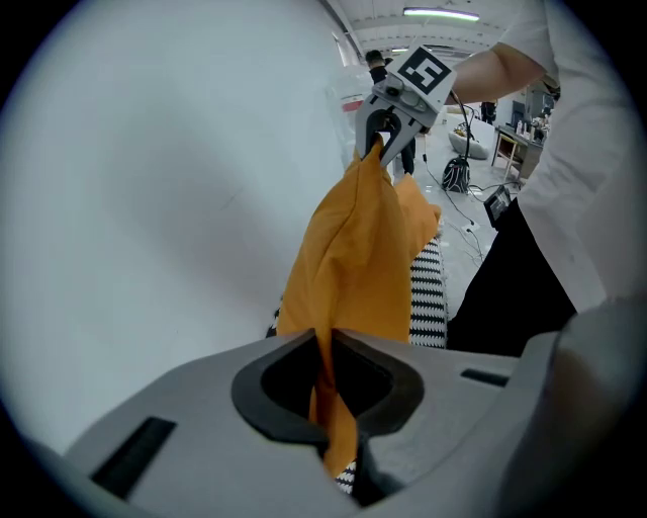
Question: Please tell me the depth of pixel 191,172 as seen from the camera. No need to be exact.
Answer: 26 centimeters

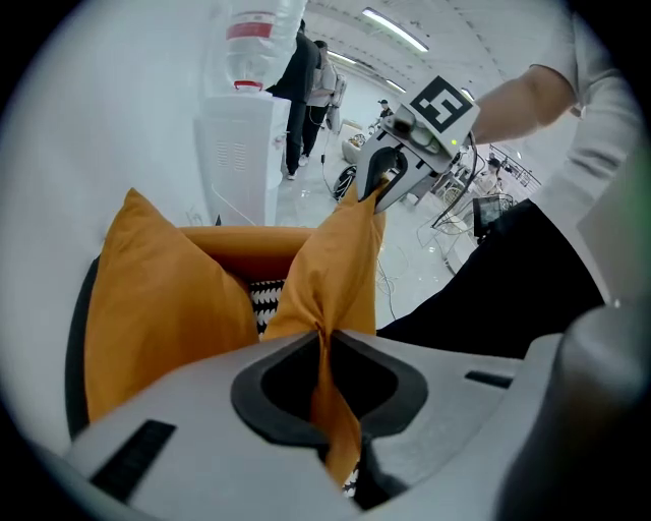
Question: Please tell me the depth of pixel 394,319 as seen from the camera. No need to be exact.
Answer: 105 centimeters

